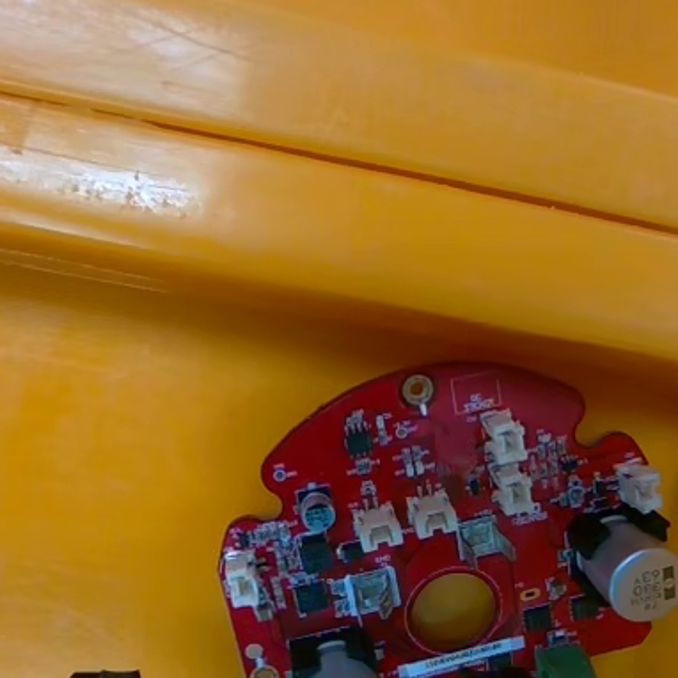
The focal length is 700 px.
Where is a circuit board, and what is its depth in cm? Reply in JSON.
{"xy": [375, 496], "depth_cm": 13.9}
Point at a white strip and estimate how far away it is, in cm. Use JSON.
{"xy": [437, 666], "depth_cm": 15.0}
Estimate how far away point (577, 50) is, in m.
0.145
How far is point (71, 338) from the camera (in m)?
0.143
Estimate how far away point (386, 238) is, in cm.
8.2
